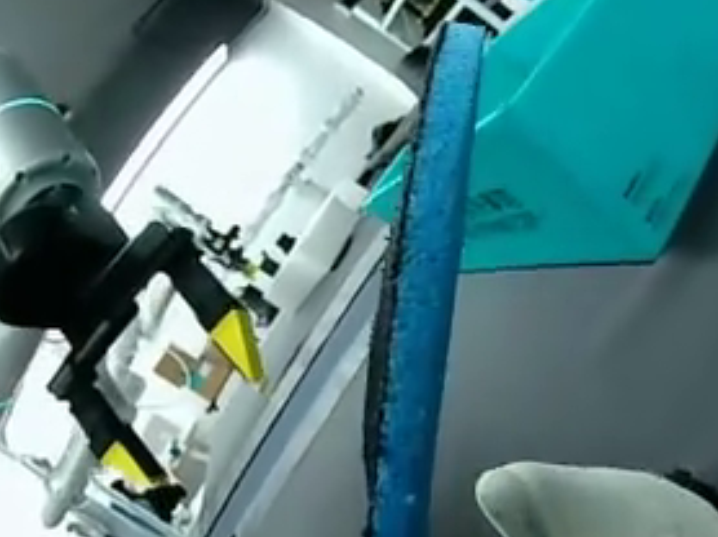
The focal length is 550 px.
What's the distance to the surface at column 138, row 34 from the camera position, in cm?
It's roughly 450.4 cm from the lens.
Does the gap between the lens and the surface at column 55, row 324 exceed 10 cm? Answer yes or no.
yes
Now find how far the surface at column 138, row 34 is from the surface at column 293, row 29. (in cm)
It comes to 144.3 cm.
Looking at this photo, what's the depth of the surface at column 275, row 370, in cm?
It's about 160.1 cm away.
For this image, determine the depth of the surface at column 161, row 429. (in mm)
About 4234 mm from the camera.
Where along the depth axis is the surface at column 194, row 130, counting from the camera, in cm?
It's roughly 468.4 cm from the lens.
